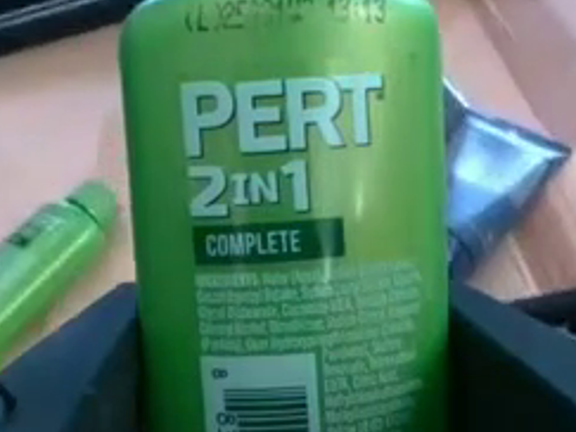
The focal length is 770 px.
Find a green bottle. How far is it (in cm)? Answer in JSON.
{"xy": [283, 65], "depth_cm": 7.6}
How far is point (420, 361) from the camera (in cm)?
8.4
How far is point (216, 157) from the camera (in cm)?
7.8
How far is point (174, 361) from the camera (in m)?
0.08
